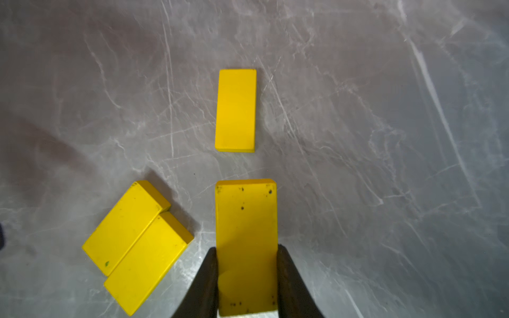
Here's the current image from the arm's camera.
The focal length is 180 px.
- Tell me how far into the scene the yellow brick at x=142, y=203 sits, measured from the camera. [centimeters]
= 13.4
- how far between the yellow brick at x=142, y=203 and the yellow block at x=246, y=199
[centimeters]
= 9.0
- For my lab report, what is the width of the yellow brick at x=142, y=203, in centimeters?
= 2.9
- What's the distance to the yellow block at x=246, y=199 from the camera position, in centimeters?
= 9.3
